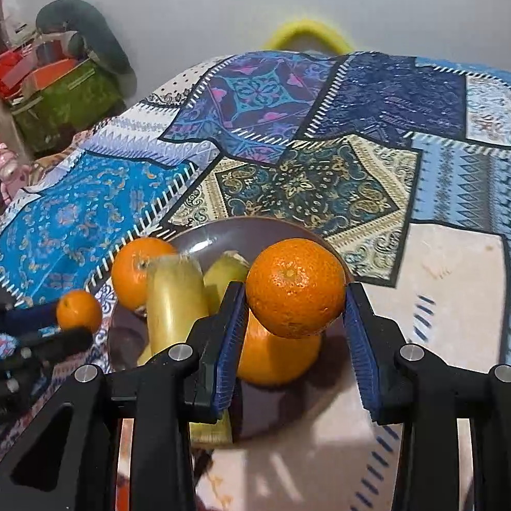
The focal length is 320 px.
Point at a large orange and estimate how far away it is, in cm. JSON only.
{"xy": [294, 287], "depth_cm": 10.1}
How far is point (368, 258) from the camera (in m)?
0.258
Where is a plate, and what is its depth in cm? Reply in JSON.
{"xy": [260, 410], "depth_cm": 16.9}
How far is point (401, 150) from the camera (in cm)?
34.3
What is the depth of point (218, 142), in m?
0.385
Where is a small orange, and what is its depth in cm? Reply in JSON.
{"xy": [79, 307], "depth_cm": 16.1}
